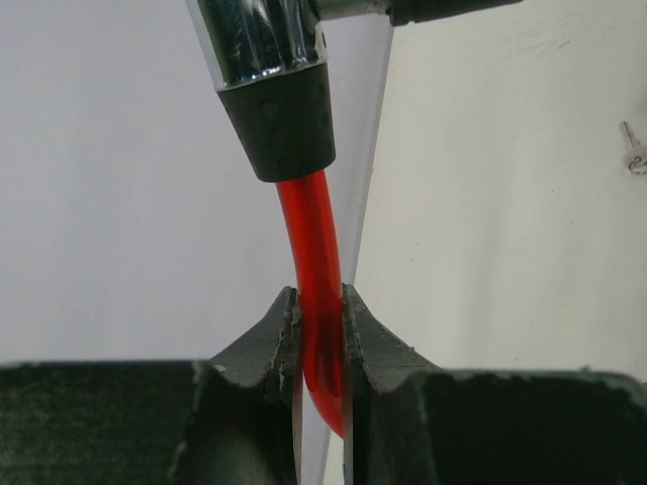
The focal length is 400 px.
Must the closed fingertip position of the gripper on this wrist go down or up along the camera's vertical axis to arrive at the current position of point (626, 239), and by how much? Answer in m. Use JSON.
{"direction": "up", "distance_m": 0.024}

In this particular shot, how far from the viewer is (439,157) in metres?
0.52

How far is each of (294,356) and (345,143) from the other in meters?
0.59

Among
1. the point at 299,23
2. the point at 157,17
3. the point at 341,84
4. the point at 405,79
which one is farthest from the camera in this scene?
the point at 341,84

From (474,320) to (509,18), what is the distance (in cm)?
35.0

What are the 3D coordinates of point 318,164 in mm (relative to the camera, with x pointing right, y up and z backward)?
(-1, 19, -92)

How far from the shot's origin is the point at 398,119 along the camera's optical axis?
1.959 feet

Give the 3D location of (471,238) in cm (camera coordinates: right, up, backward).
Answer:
(17.2, 0.9, -46.2)

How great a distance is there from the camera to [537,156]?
0.41 meters

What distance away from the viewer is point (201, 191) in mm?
540

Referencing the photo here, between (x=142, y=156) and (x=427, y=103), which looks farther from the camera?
(x=427, y=103)

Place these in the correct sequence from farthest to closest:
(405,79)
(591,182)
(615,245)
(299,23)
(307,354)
(405,79), (591,182), (615,245), (307,354), (299,23)

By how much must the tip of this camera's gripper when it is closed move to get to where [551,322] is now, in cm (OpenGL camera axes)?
(21.6, -5.5, -22.4)

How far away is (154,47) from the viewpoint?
1.619 ft

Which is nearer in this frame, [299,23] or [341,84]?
[299,23]

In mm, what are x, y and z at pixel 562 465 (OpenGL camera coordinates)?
(18, -16, -29)

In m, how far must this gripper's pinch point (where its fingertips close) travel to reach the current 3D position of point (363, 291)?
0.48

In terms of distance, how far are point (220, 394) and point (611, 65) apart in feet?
1.49

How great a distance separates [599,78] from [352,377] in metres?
0.42

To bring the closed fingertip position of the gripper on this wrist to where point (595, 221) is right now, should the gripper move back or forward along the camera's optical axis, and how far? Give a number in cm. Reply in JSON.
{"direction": "forward", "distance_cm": 20.2}

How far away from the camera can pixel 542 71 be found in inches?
16.20

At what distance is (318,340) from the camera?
118 millimetres

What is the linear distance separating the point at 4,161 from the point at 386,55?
0.55m

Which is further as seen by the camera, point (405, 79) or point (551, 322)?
point (405, 79)

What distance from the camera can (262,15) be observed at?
0.246 feet

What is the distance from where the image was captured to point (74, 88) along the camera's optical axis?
1.495 feet
